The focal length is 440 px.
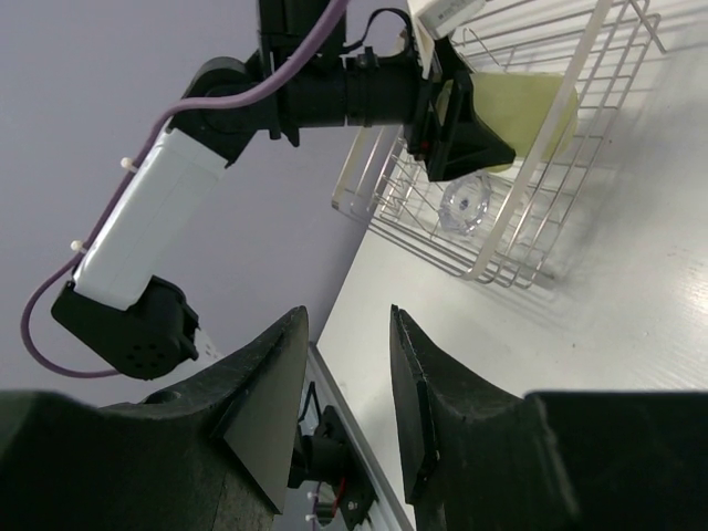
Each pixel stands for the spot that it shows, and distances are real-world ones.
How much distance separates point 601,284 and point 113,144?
27.65 inches

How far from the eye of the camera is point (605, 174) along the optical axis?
41.8 cm

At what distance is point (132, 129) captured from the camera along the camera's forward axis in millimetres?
680

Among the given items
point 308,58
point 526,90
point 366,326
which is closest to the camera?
point 308,58

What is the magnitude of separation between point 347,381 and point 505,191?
46.2 cm

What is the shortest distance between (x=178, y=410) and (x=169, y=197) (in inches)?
13.18

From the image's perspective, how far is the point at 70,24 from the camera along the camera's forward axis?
0.613 meters

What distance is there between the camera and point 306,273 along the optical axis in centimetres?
86.6

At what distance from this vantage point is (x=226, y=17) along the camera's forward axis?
679 millimetres

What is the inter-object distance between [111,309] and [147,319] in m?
0.033

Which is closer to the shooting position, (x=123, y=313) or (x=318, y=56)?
(x=318, y=56)

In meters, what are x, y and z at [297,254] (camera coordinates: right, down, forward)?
(-0.127, -0.016, 0.847)

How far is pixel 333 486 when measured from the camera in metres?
0.642

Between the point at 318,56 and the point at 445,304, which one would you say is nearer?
the point at 318,56

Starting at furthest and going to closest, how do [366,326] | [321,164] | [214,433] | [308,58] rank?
1. [321,164]
2. [366,326]
3. [308,58]
4. [214,433]

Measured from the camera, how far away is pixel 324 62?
340 mm

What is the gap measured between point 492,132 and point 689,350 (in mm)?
225

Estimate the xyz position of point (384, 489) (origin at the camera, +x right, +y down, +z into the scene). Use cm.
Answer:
(2.8, 29.3, 56.0)

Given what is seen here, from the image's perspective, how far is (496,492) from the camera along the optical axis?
0.042m

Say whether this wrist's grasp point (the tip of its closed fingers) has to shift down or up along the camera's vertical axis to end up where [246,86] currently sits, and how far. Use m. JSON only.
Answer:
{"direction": "up", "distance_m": 0.151}

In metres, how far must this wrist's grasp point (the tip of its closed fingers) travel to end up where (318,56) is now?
0.261

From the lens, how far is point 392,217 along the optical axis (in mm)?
767

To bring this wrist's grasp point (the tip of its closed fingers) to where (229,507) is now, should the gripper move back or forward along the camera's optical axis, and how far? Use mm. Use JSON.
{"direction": "back", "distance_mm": 77}

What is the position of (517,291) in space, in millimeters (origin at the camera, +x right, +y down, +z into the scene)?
(168, 31, 472)

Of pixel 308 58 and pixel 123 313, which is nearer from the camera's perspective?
pixel 308 58

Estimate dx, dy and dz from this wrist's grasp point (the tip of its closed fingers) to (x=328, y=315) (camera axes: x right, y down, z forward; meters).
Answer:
(-0.067, 0.091, 0.763)

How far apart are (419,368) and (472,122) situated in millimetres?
302
